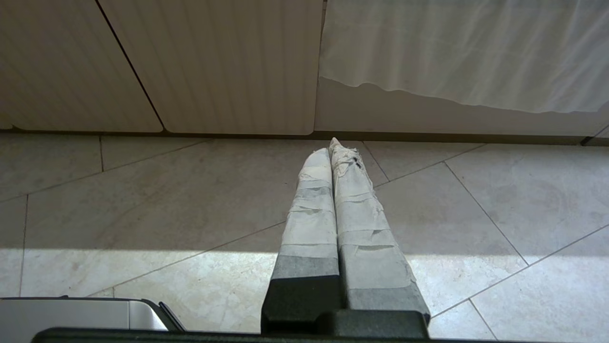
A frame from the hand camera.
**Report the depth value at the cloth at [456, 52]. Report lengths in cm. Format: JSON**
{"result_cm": 66.7}

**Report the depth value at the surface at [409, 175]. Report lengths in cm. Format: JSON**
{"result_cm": 88.2}

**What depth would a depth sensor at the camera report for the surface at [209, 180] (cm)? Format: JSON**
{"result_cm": 85.8}

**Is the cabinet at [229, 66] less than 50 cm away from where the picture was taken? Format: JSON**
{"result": false}

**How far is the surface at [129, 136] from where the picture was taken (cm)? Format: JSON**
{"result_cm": 93.8}

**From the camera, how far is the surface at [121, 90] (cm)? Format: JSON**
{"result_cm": 74.9}

